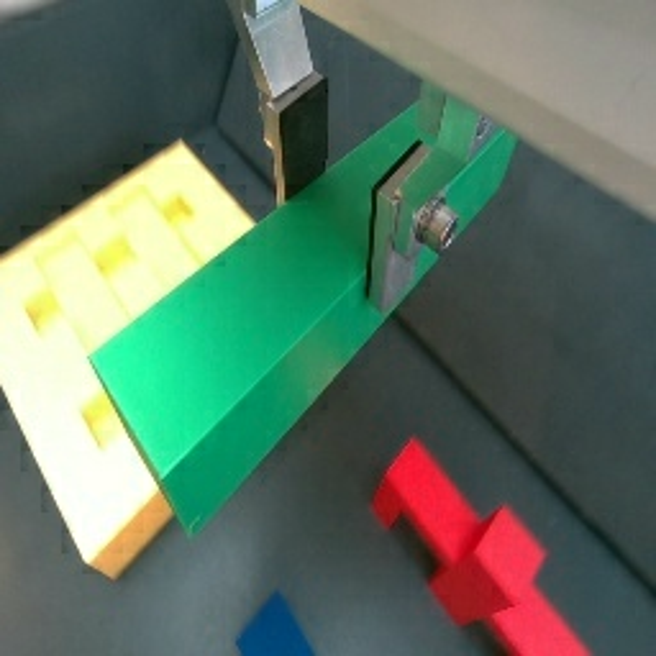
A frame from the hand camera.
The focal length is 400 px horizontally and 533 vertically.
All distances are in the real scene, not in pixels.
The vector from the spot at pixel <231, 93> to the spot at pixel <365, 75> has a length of 185 mm.
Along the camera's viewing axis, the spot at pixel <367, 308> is 164 mm out.
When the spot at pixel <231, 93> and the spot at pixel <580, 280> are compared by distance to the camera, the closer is the spot at pixel <580, 280>.
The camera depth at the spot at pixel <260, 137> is 491 mm.
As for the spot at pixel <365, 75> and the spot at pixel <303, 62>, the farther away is the spot at pixel <365, 75>.
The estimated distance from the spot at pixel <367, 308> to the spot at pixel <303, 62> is 76 mm.
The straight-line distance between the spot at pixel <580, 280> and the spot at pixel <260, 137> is 363 mm.
